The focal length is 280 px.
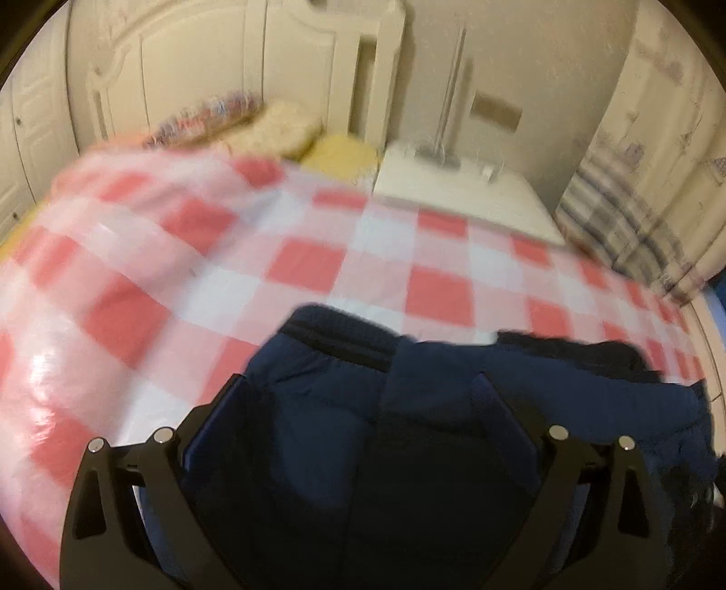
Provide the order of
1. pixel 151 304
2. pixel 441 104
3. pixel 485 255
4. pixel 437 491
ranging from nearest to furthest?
pixel 437 491 → pixel 151 304 → pixel 485 255 → pixel 441 104

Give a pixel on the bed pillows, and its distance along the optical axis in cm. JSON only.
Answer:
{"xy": [277, 128], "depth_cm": 64.6}

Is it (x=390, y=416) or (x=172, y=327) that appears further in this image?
(x=172, y=327)

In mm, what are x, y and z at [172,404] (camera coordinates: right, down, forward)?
(-122, 68, 142)

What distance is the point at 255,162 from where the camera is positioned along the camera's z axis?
0.941ft

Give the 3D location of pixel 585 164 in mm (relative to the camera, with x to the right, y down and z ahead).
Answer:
(663, -402, 560)

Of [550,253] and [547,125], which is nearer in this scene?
[550,253]

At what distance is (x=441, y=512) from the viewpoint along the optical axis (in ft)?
0.33

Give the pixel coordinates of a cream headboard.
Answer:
(203, 58)

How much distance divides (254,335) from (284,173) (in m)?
0.22

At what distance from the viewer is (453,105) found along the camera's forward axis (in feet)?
2.40

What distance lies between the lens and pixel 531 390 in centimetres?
13.3

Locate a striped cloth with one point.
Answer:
(612, 214)

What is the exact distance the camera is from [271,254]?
9.17 inches

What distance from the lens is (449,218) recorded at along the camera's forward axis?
0.30 metres

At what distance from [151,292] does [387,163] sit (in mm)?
720

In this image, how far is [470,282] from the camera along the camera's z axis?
0.24 m

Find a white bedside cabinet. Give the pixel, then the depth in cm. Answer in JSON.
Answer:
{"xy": [463, 195], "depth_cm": 65.5}

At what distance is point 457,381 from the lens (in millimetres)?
140

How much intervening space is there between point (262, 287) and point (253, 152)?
51.5 cm

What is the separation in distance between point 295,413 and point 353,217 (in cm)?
20.6
